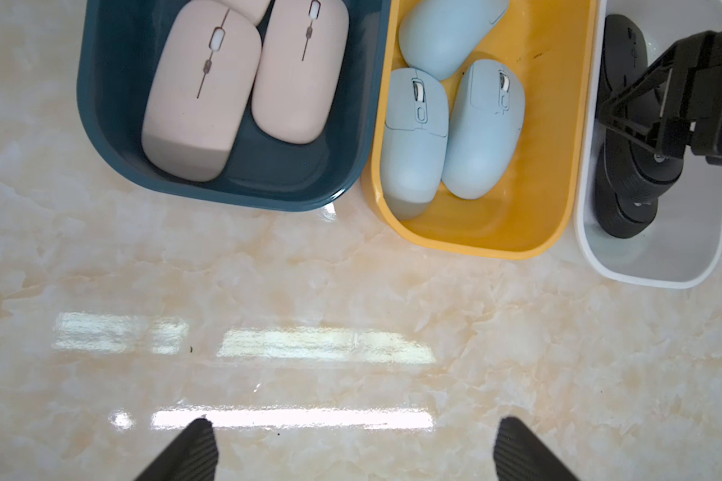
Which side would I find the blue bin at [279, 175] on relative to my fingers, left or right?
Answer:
left
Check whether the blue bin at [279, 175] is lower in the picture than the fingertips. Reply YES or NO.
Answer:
NO
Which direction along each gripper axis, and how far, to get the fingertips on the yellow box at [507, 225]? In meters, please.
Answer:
right: 0.13 meters, then down: 0.06 meters, then forward: 0.23 meters
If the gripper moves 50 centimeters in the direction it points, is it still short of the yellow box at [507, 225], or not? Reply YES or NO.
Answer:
NO
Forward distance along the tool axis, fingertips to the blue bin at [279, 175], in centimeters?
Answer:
21 centimeters
